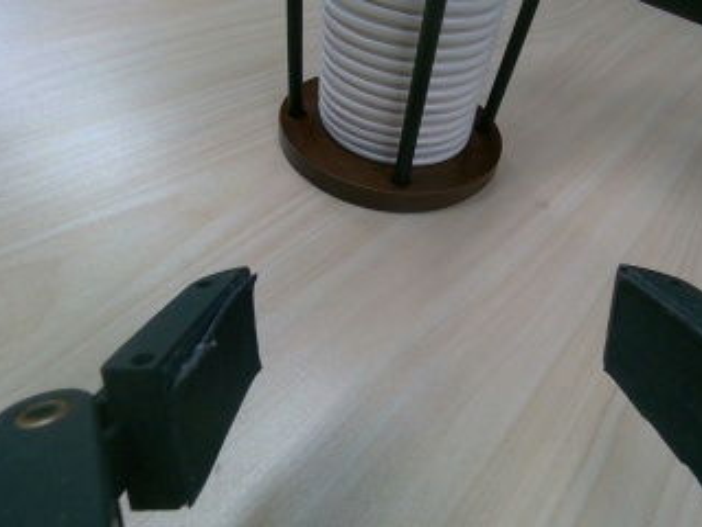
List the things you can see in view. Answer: White ribbed stack, dark holder, pale wood-grain surface, black gripper jaws
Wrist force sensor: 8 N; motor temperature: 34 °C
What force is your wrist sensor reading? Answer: My wrist force sensor reads 8 N.
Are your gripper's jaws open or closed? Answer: The gripper's jaws are open.
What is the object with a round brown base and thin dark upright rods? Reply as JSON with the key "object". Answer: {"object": "holder"}
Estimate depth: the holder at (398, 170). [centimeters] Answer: About 19.3 cm.
